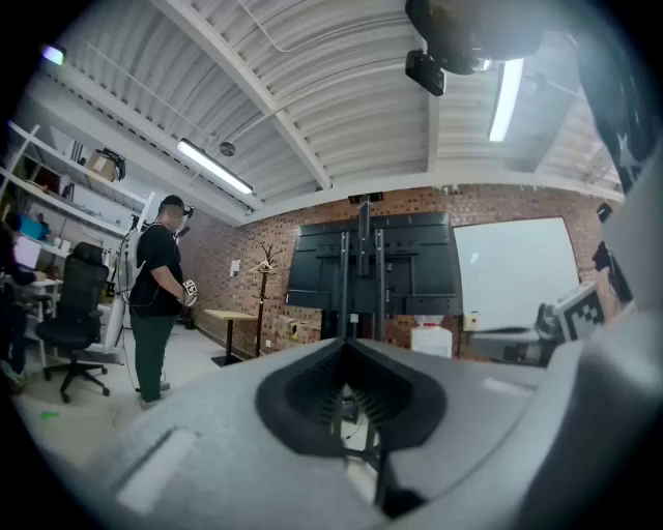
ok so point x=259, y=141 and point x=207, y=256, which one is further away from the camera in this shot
Point x=207, y=256.

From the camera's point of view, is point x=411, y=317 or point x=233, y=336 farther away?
Point x=233, y=336.

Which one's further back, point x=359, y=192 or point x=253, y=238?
Point x=253, y=238.

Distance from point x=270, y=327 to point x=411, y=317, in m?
1.74 m.

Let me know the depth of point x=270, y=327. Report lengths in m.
1.93 m.

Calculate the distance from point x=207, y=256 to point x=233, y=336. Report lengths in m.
2.24 m.

